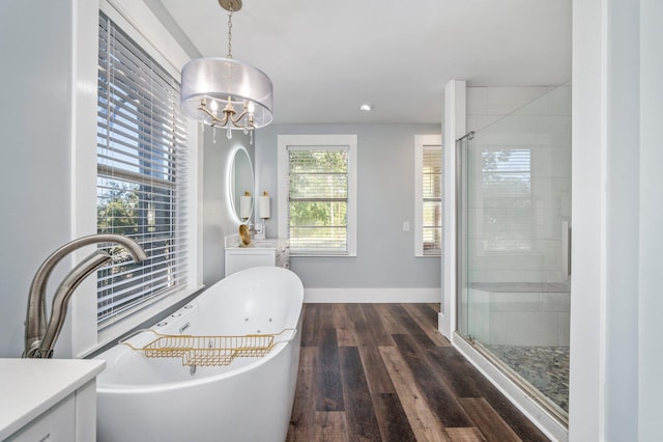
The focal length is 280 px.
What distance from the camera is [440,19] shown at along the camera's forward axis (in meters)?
1.71

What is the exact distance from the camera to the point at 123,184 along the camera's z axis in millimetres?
1418

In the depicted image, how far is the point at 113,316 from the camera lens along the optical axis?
136 cm

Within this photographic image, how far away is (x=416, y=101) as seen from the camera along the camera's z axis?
2.91m

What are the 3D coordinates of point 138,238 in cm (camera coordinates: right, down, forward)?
(-108, 10, 155)

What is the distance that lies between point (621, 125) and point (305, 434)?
1937 millimetres

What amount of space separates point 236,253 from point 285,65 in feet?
5.52

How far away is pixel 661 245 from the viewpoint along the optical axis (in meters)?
0.85

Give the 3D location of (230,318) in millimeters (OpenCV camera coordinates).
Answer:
(-745, 715, 2035)

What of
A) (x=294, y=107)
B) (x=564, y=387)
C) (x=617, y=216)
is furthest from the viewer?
(x=294, y=107)

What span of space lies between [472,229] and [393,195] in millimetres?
1444

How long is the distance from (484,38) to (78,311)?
273 centimetres

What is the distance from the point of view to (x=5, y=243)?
0.80m

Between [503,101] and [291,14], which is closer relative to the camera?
[291,14]

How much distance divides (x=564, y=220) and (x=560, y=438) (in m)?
1.09

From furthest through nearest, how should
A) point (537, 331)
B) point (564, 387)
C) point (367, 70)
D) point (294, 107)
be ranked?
point (294, 107), point (367, 70), point (537, 331), point (564, 387)

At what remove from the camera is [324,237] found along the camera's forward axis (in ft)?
12.2

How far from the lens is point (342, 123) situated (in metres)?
3.61

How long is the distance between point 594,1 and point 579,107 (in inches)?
15.7

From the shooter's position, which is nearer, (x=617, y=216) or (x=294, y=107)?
(x=617, y=216)

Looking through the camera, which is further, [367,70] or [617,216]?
[367,70]

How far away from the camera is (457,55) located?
2.12 meters

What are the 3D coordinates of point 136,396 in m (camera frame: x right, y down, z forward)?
(-0.58, 0.52, 0.82)
